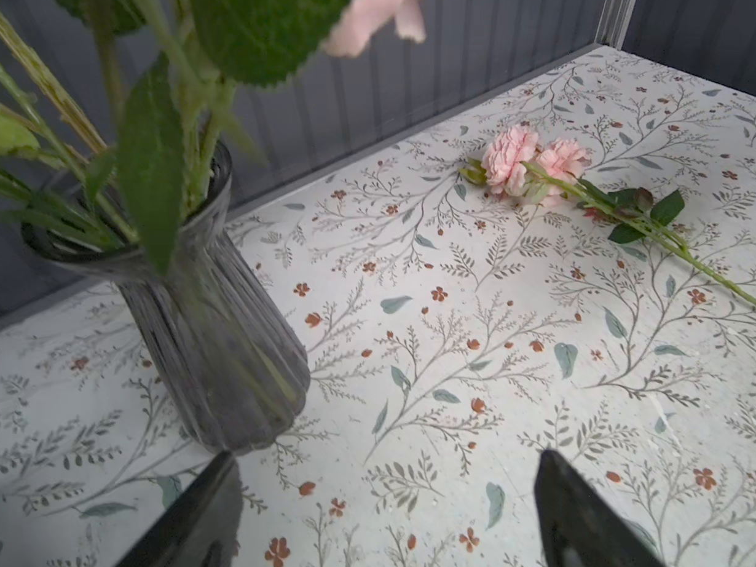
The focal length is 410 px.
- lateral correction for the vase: left
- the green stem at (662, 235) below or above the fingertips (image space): above
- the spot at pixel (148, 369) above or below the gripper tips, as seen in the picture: above
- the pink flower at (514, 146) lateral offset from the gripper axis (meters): right 0.14
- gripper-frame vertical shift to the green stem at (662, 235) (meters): down 0.11
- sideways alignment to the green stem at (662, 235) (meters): right 0.29
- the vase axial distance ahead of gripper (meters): 0.12
